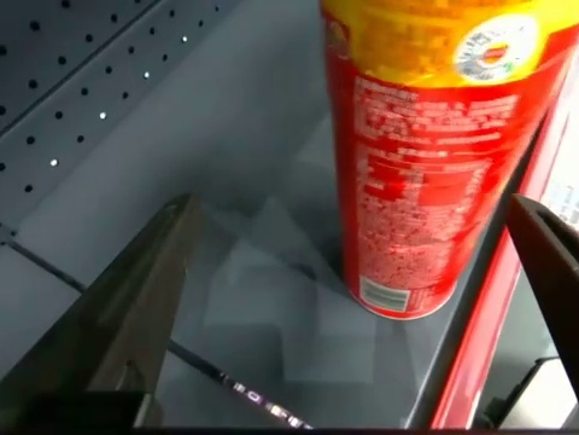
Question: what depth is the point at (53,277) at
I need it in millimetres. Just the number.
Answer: 281

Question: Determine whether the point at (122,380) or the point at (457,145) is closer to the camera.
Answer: point at (122,380)

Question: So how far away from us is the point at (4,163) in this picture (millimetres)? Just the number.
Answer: 282

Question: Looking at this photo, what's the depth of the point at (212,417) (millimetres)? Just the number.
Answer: 213

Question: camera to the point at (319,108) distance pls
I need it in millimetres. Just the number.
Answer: 318

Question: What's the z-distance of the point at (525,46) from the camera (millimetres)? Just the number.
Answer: 78

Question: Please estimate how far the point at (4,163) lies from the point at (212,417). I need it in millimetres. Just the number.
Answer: 217

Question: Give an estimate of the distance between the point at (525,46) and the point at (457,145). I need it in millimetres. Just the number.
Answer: 29

